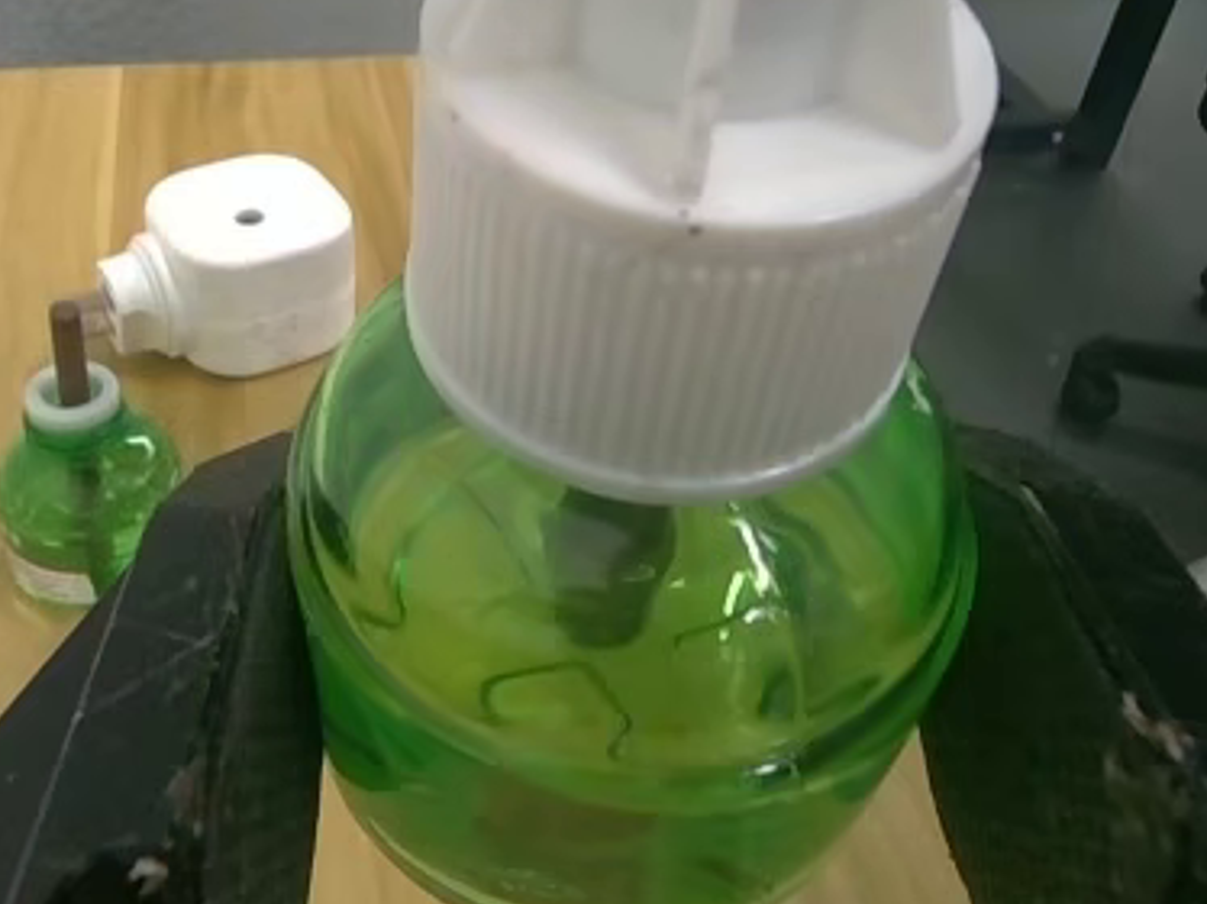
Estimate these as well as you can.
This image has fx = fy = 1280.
Check whether the mosquito repellent heater measures more than 4 in from side to side.
no

Depth estimate for the mosquito repellent heater, please.
It's 13 in away.

